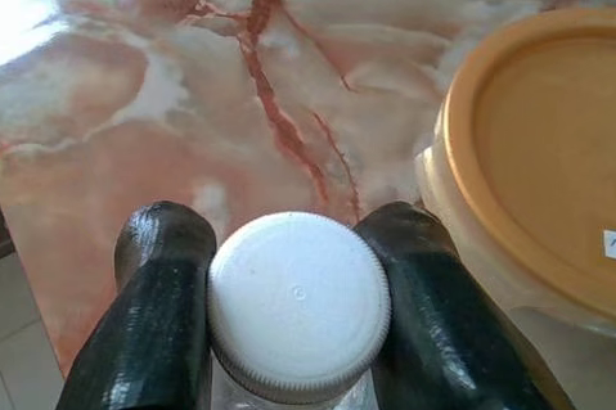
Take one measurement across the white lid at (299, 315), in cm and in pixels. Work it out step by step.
Real size ~ 2.9 cm
Edges: (299, 212), (299, 402)
Size in pixels = 402 - 212 = 190 px
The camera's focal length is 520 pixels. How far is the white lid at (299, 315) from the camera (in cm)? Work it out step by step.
Distance from the camera = focal length * real size / size in pixels = 520 * 2.9 / 190 = 7.9 cm
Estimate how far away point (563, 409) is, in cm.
5.8
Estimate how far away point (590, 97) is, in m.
0.19
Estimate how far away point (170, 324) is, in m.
0.06
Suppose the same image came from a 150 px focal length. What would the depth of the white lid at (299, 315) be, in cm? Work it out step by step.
Distance from the camera = focal length * real size / size in pixels = 150 * 2.9 / 190 = 2.3 cm
